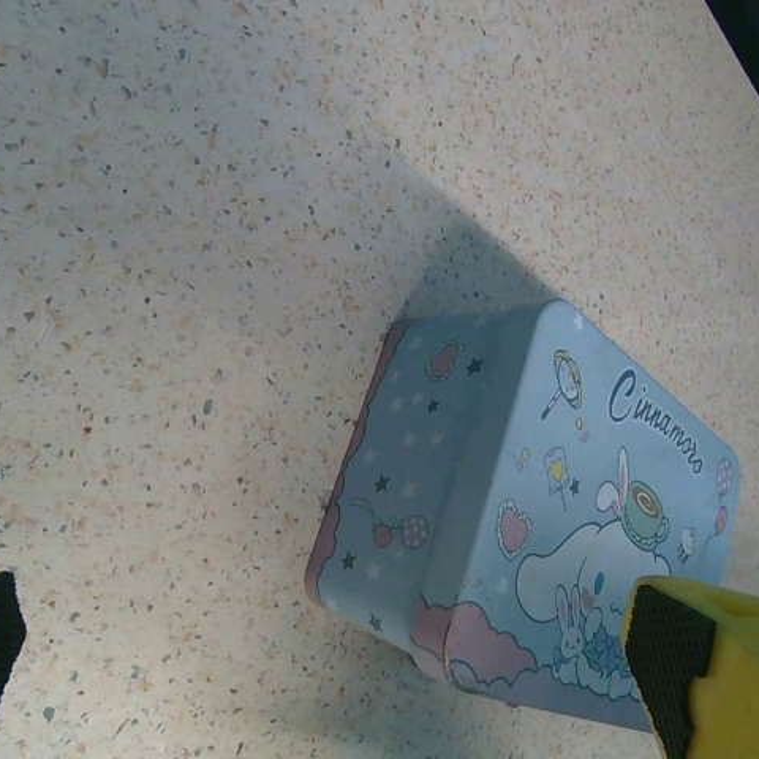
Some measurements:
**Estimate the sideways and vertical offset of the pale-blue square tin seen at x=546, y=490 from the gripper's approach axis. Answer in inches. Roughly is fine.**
Move the gripper 3 in right and 2 in down.

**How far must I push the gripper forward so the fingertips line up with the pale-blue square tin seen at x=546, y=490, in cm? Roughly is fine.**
Approximately 10 cm.

